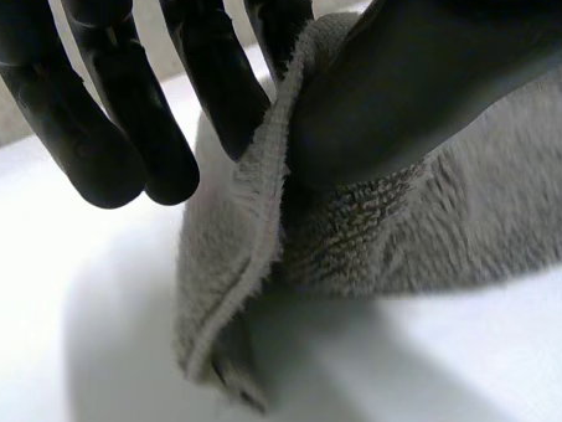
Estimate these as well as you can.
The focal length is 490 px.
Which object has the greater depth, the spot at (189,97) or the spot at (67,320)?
The spot at (189,97).
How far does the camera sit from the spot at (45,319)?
Approximately 20.6 centimeters.
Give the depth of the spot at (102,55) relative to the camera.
Approximately 13.6 centimeters.
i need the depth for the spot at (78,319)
Approximately 20.1 centimeters.
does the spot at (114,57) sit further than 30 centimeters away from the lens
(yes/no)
No.
